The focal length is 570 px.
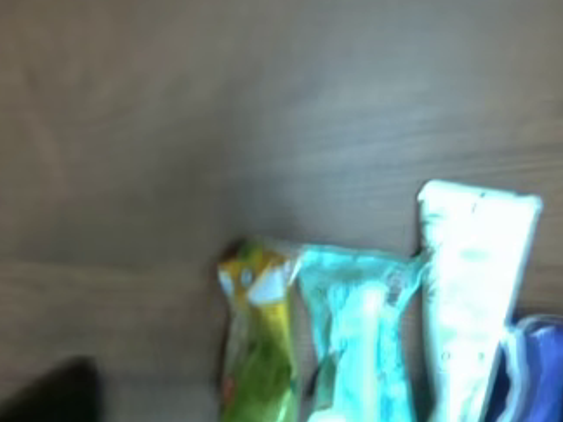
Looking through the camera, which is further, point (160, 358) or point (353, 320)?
point (160, 358)

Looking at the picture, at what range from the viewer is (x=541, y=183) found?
0.372m

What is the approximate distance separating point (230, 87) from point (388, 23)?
113 millimetres

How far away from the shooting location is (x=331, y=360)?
34.8cm

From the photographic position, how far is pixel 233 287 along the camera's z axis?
12.58 inches

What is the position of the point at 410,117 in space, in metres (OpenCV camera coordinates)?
(0.086, -0.063, 0.369)

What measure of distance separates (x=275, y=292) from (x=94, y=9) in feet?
0.711

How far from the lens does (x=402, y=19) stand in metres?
0.365

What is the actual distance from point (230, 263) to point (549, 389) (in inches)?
9.65

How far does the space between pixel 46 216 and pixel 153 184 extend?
7.1 centimetres

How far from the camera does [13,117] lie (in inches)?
14.49

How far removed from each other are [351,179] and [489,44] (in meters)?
0.130

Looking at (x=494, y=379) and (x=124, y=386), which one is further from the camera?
(x=124, y=386)

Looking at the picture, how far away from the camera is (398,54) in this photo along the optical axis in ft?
1.203

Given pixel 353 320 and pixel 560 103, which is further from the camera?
pixel 560 103

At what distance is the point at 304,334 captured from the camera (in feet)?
1.211

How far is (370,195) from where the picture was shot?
0.372m

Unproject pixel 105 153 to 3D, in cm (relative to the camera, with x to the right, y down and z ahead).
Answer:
(-11.3, -3.7, 37.0)

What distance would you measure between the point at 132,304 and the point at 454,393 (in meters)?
0.208

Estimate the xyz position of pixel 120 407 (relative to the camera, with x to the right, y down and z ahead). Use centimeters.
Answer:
(-10.4, 12.8, 38.1)

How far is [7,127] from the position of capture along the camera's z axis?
1.209 ft
